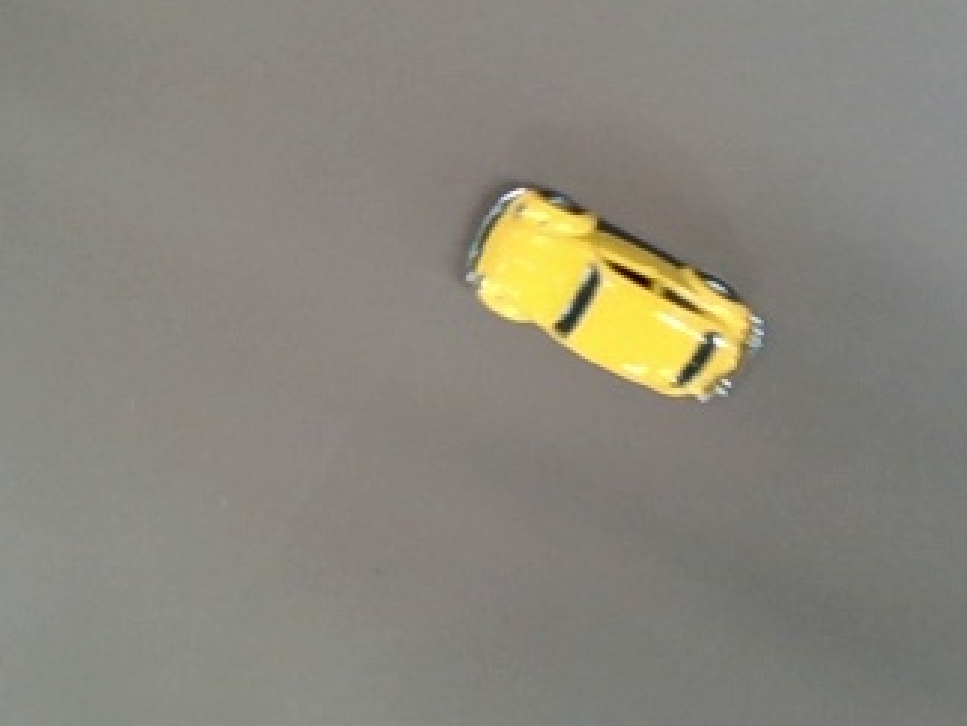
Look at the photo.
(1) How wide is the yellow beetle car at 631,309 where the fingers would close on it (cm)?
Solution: 4.6 centimeters
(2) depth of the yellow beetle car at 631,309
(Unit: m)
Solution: 0.411 meters
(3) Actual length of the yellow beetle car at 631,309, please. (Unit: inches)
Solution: 4.4 inches
